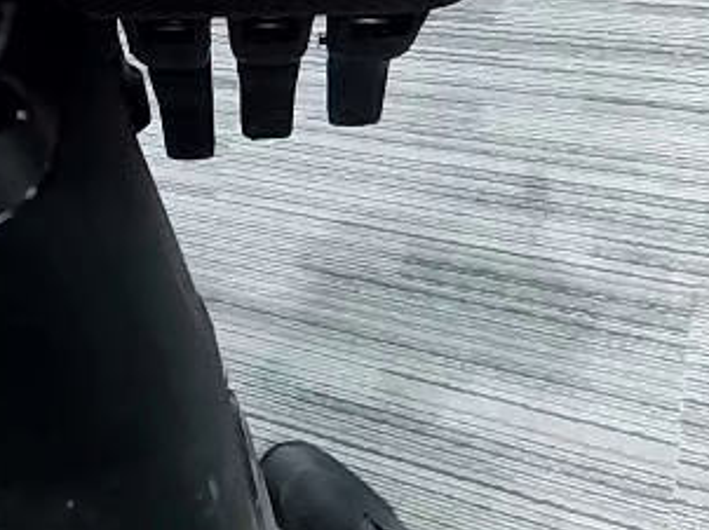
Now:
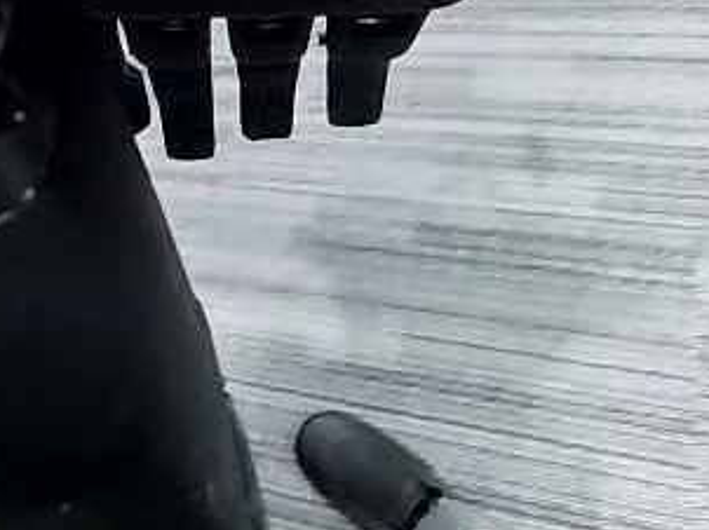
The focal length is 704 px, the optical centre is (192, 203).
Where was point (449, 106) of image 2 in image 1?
[449, 138]
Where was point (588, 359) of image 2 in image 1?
[567, 413]
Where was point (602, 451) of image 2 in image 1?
[571, 510]
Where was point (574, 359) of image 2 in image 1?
[552, 411]
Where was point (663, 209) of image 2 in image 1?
[660, 264]
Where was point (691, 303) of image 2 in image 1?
[679, 364]
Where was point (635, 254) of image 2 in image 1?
[626, 307]
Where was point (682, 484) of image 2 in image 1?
out of view
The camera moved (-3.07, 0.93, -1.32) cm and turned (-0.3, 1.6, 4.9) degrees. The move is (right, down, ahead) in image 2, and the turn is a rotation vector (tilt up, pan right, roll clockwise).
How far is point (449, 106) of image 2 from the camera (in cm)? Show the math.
Same point in image 1: (449, 138)
Lens distortion: small
Without the rotation = (449, 138) rotated by (0.3, -1.6, -4.9) degrees = (421, 114)
Disparity in x = 421 - 449 = -28 px
Pixels from centre = 421 - 192 = 229 px
Depth = (focal length * move right - pixels from centre * move ahead) / disparity = (704 * (-3.07) - 229 * (-1.32)) / (-28) = (-2161.28 - (-302.28)) / (-28) = -1859 / (-28) = 66.4 cm
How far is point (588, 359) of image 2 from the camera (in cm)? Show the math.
Same point in image 1: (567, 413)
Lens distortion: small
Without the rotation = (567, 413) rotated by (0.3, -1.6, -4.9) degrees = (558, 375)
Disparity in x = 558 - 588 = -30 px
Pixels from centre = 558 - 192 = 366 px
Depth = (focal length * move right - pixels from centre * move ahead) / disparity = (704 * (-3.07) - 366 * (-1.32)) / (-30) = (-2161.28 - (-483.12)) / (-30) = -1678.16 / (-30) = 55.9 cm
